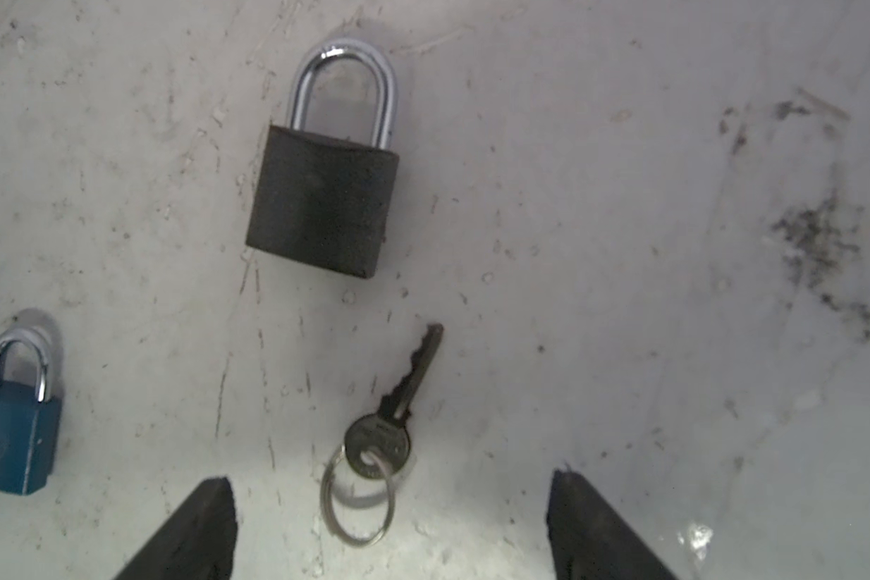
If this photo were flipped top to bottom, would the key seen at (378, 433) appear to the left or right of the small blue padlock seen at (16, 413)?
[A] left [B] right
[B]
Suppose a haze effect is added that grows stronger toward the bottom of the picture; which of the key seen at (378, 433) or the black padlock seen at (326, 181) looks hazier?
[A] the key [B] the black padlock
[A]
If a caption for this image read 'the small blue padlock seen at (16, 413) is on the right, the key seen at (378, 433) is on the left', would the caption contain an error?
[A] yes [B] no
[A]
